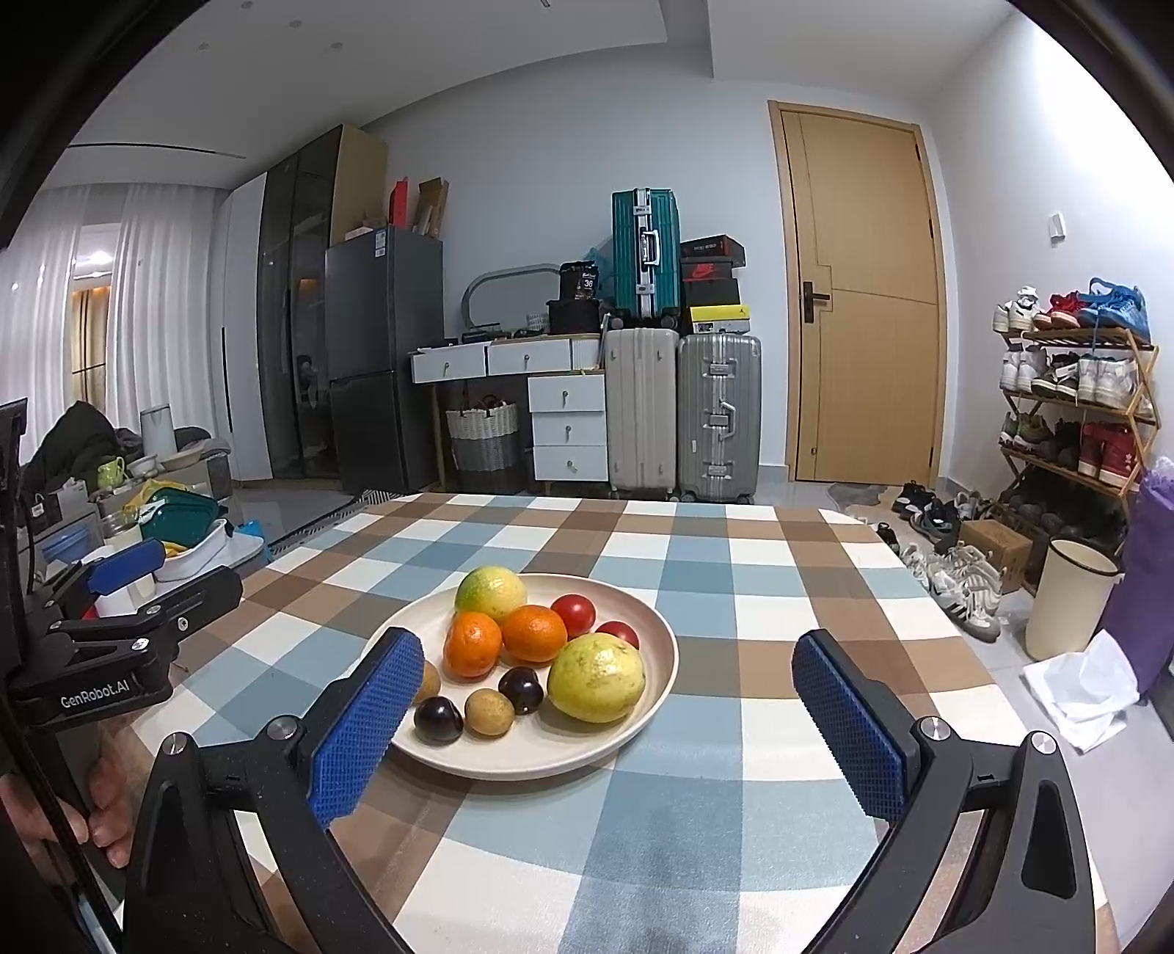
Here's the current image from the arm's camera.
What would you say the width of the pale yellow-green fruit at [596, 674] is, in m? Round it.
It measures about 0.05 m.
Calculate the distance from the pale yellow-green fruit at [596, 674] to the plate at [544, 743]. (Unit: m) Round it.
~0.05 m
